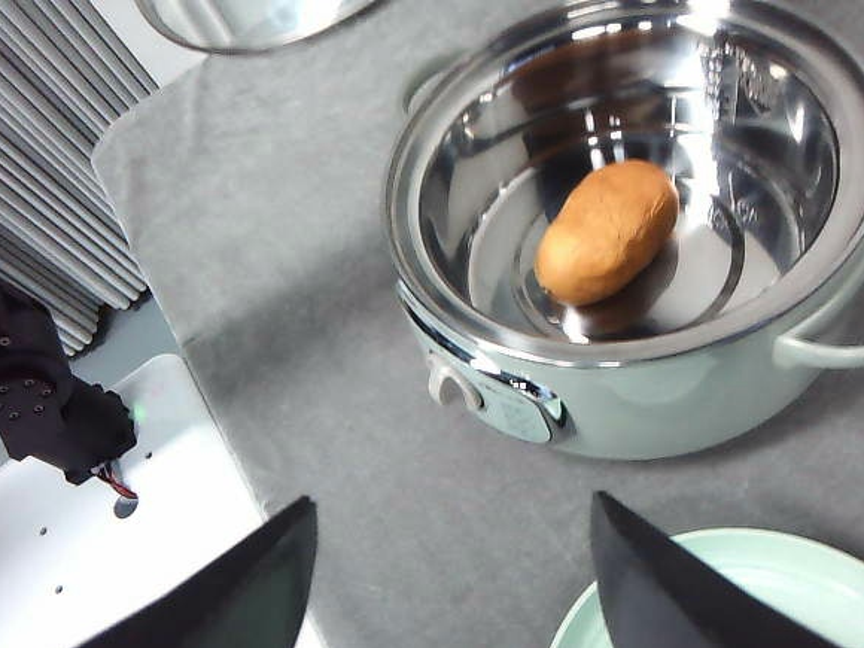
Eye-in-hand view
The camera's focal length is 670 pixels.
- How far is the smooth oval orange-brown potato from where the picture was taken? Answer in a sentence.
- That's 35.3 cm.
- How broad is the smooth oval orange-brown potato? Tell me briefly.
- 5.6 cm
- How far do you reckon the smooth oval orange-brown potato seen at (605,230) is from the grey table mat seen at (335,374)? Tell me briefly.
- Estimated: 22.4 cm.
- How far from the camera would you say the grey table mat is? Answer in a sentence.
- It's 48.3 cm away.
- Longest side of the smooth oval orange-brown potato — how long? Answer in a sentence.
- It comes to about 8.9 cm.
